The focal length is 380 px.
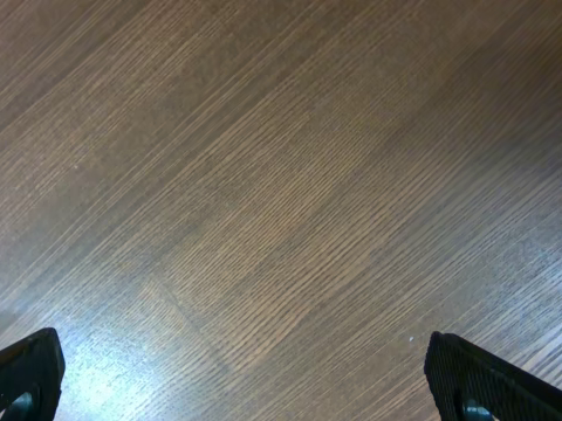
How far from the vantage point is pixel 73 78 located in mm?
294

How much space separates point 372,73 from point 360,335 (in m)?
0.189

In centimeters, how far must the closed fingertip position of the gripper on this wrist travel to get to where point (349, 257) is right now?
19.0

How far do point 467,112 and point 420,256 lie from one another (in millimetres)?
107

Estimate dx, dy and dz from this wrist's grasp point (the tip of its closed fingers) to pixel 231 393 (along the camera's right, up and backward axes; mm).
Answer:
(-30, -100, -182)

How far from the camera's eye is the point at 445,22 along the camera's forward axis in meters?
0.280

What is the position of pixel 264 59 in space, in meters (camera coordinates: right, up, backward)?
(-0.013, 0.115, -0.286)

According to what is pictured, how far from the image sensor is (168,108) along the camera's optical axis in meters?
0.288

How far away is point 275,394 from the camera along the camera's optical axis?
275mm

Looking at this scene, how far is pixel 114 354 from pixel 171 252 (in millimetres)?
91

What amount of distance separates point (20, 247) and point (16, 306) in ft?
0.157

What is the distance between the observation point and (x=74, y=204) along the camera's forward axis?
289 mm

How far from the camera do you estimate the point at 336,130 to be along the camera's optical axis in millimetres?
280

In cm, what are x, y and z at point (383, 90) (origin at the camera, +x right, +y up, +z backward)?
(7.4, 8.7, -28.0)

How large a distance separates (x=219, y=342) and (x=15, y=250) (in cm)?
18.1

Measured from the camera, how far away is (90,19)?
295mm

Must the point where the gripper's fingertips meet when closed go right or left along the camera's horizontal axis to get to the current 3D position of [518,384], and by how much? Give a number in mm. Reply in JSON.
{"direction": "right", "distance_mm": 48}

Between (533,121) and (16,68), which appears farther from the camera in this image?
(16,68)

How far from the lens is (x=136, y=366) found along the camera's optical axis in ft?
0.922

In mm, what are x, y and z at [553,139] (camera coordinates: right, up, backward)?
(186, 49, -272)

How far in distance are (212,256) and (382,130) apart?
0.507ft

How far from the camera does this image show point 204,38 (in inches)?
11.39

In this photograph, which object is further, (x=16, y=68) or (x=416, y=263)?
(x=16, y=68)

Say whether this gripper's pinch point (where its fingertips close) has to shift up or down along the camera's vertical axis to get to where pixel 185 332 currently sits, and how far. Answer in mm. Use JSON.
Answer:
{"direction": "down", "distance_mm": 57}
